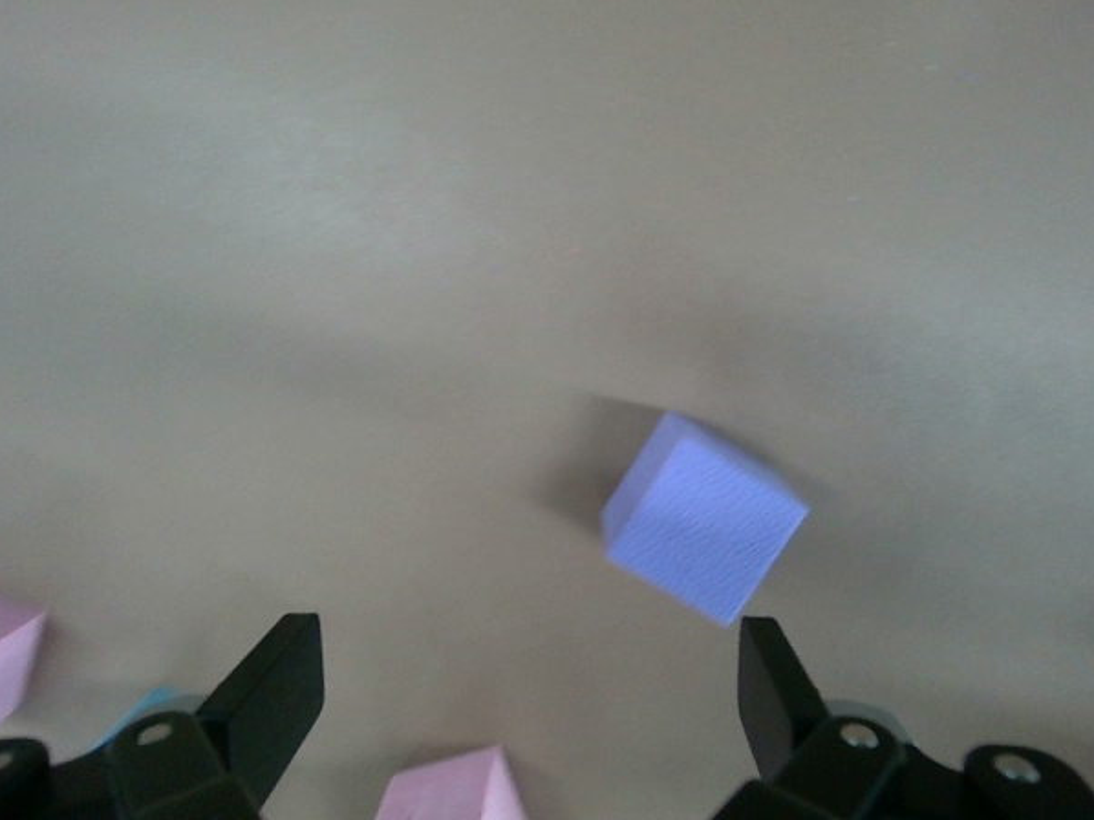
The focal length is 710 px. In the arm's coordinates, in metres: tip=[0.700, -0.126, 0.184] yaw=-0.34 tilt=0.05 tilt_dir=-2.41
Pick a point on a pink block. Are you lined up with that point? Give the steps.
Pink block: at (465, 787)
Going straight down, the gripper lands at: (563, 464)
Offset right in the image ≈ -0.051 m
Offset up in the image ≈ -0.158 m
Image right, in the arm's axes = (cos(yaw), sin(yaw)) = (cos(-0.34), sin(-0.34)) = (0.943, -0.333)
Image up, in the arm's axes = (-sin(yaw), cos(yaw)) = (0.333, 0.943)
Move = offset right × image right + offset up × image up = -0.051 × (0.943, -0.333) + (-0.158) × (0.333, 0.943) = (-0.101, -0.132) m
Target = tip + move = (0.700, -0.126) + (-0.101, -0.132) = (0.599, -0.258) m
Distance to move = √((-0.101)² + (-0.132)²) = 0.166 m
Lined up (within 0.02 m)? 0.166 ≥ 0.02, so no
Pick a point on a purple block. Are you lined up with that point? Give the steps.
Purple block: at (701, 517)
Going straight down, the gripper lands at: (563, 464)
Offset right in the image ≈ 0.058 m
Offset up in the image ≈ -0.008 m
Image right, in the arm's axes = (cos(yaw), sin(yaw)) = (cos(-0.34), sin(-0.34)) = (0.943, -0.333)
Image up, in the arm's axes = (-sin(yaw), cos(yaw)) = (0.333, 0.943)
Move = offset right × image right + offset up × image up = 0.058 × (0.943, -0.333) + (-0.008) × (0.333, 0.943) = (0.052, -0.027) m
Target = tip + move = (0.700, -0.126) + (0.052, -0.027) = (0.752, -0.153) m
Distance to move = √(0.052² + (-0.027)²) = 0.059 m
Lined up (within 0.02 m)? 0.059 ≥ 0.02, so no
